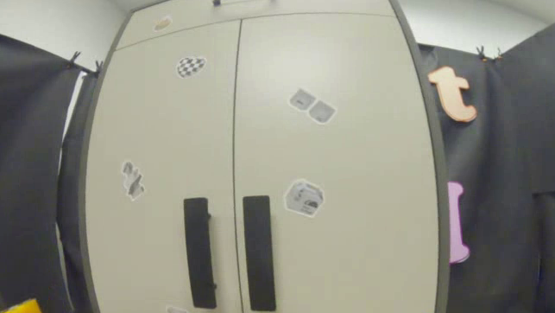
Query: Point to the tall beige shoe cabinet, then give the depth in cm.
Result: <262, 201>, 29 cm
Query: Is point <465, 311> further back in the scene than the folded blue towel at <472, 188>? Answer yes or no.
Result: I can't see the folded blue towel here.
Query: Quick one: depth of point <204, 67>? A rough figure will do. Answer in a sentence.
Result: The camera sees point <204, 67> at a depth of 39 cm.
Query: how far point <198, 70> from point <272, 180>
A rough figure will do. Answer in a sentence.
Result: The distance of point <198, 70> from point <272, 180> is about 22 cm.
